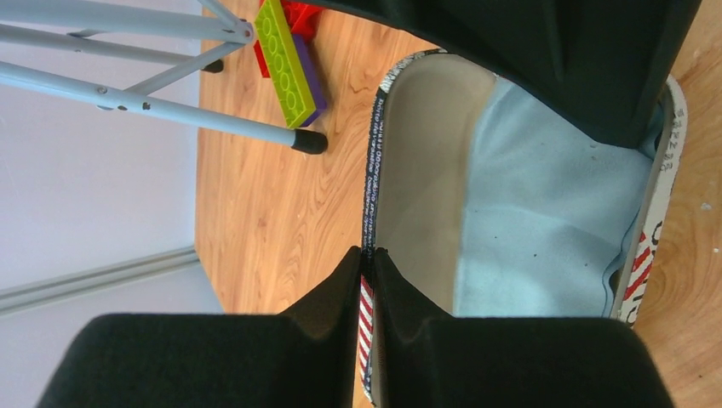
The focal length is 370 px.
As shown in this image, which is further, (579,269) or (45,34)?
(45,34)

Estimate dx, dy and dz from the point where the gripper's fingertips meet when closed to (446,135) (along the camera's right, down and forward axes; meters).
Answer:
(0.033, -0.048, 0.003)

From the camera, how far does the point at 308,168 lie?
342 millimetres

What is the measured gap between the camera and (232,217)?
0.534 metres

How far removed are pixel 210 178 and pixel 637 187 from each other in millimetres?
569

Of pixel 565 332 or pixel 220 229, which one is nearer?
pixel 565 332

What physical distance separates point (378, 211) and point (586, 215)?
0.251ft

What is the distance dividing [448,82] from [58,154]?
0.594 m

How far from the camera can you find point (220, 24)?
0.320 meters

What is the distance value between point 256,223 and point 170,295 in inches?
14.67

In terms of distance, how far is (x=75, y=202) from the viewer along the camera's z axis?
56.6cm

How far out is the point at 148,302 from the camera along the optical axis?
0.683 metres

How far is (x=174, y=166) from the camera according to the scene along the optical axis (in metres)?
0.623

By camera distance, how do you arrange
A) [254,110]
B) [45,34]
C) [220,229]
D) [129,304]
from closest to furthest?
[45,34]
[254,110]
[220,229]
[129,304]

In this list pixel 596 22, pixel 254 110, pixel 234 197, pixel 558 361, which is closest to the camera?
pixel 558 361

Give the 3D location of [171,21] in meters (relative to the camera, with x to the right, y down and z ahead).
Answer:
(-0.161, -0.153, 0.299)

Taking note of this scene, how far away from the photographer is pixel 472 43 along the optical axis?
101mm

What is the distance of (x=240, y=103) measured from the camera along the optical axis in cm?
43.7

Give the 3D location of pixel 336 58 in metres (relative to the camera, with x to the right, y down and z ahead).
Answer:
(-0.023, -0.114, 0.279)

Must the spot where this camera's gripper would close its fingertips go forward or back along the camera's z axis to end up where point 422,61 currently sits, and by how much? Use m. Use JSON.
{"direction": "back", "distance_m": 0.020}

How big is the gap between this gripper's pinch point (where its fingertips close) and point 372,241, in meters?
0.014

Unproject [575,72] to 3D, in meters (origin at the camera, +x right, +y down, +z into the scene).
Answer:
(0.055, -0.036, 0.097)

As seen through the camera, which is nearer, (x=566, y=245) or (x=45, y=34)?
(x=566, y=245)

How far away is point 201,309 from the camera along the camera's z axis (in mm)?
702

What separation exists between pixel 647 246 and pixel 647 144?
3.3 cm

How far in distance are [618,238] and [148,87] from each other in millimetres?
302

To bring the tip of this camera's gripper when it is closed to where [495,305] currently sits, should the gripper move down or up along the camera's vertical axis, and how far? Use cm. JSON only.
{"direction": "down", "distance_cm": 2.7}
